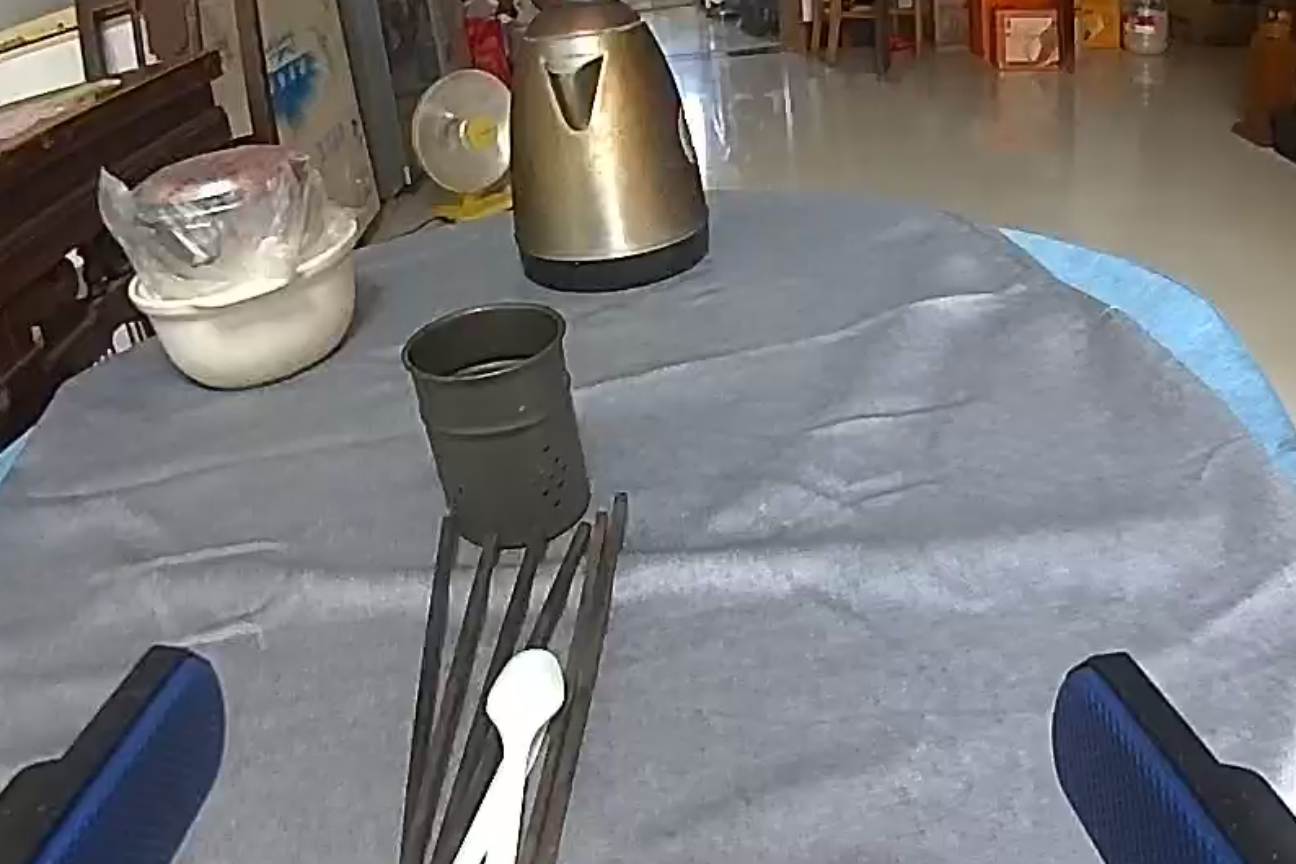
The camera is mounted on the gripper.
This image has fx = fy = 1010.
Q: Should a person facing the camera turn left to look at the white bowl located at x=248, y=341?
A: No
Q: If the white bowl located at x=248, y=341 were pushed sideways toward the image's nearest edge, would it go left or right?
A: Left
